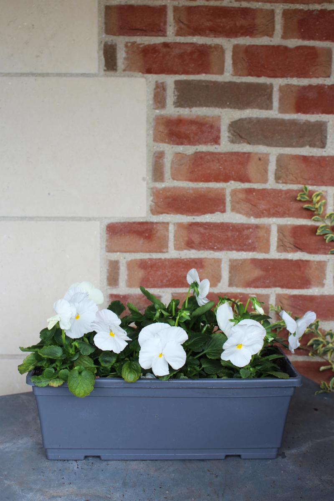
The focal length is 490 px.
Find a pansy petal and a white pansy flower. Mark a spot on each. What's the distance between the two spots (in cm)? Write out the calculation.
Pansy petal: pixel (225, 318), depth ~ 74.8 cm
White pansy flower: pixel (162, 347), depth ~ 71.7 cm
Offset across the image ~ 10.3 cm
Depth offset = 74.8 - 71.7 = 3.1 cm
Total distance = sqrt(offset across the image**2 + depth offset**2) = sqrt(10.3**2 + 3.1**2) = 10.8 cm
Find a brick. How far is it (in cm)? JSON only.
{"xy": [175, 58], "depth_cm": 99.9}
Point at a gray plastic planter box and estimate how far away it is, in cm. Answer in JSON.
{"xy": [167, 418], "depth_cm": 75.8}
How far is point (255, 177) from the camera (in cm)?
102.4
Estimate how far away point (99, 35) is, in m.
0.992
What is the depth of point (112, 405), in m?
0.755
